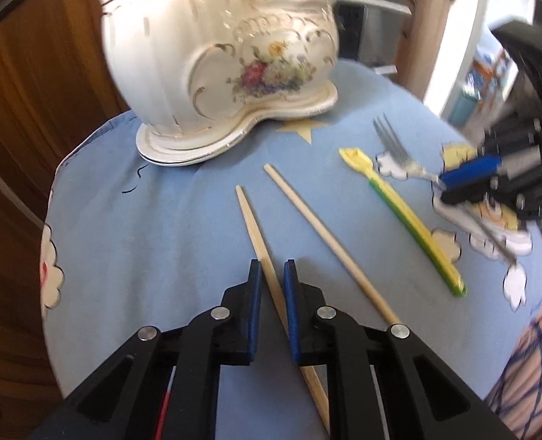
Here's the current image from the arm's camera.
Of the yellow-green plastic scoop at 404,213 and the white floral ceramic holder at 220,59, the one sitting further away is the yellow-green plastic scoop.
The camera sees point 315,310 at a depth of 8.0 cm.
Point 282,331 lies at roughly 11.1 cm from the camera.
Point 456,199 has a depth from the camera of 14.1 cm.
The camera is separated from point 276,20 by 11.0 cm.
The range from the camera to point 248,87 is 14.0 cm.
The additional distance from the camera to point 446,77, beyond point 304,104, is 54.3 cm.
